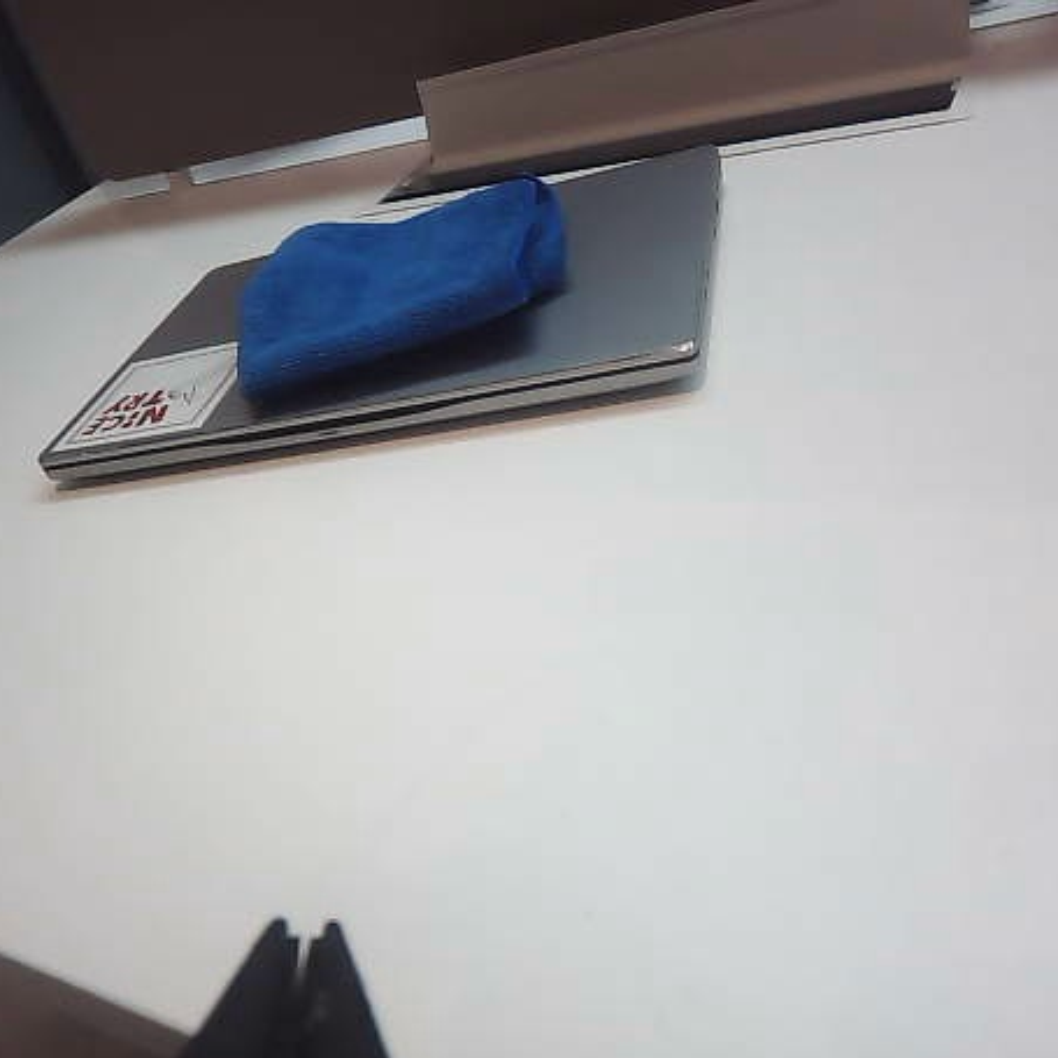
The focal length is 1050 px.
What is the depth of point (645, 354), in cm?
41.2
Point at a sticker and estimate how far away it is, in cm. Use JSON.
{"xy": [156, 396], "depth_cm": 54.0}
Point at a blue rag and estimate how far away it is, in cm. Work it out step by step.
Location: (349, 296)
Endpoints: (241, 330), (558, 216)
Size in the image = sqrt((558 - 241)^2 + (330 - 216)^2) = 337 px
Actual size: about 16.2 cm
Distance from the camera = focal length * actual size / size in the image = 1050 * 16.2 / 337 = 50.5 cm
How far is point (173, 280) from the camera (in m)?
0.791
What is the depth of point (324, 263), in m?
0.523
